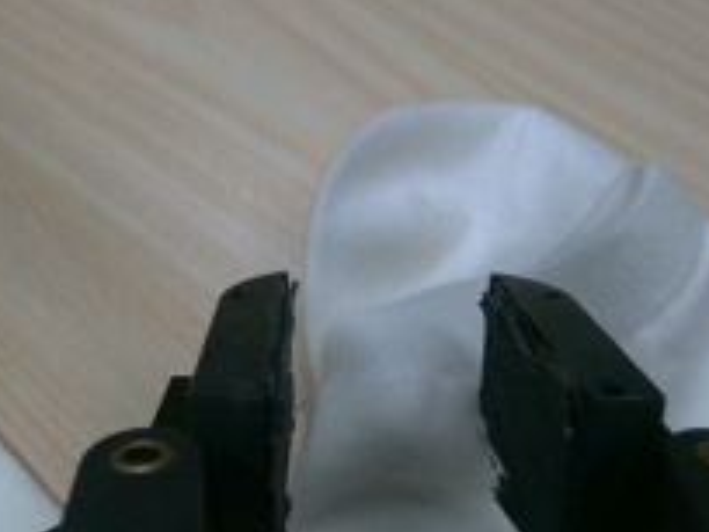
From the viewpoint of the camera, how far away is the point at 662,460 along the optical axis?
67 millimetres

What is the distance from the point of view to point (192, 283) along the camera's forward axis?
14.2cm

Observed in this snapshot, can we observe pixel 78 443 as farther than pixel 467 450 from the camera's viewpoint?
Yes

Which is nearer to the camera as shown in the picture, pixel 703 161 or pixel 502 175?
pixel 502 175

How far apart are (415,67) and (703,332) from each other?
0.082 m

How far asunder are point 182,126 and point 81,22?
0.131 ft

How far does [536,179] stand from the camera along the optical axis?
4.90 inches

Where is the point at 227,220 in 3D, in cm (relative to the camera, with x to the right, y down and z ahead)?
(-2.5, -0.9, 14.8)

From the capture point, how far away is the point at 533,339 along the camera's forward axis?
81mm

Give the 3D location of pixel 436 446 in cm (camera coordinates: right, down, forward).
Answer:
(1.0, 2.3, 9.7)

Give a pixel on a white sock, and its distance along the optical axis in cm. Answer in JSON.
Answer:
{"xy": [397, 366], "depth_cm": 9.9}

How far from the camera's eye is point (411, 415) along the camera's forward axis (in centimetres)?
9.6

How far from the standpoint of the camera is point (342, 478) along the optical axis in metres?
0.095

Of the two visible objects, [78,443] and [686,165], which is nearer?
[78,443]

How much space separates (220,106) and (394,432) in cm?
9.3

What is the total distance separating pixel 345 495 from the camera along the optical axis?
0.312 feet

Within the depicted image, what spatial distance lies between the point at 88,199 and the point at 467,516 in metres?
0.097

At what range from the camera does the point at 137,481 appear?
6.0cm
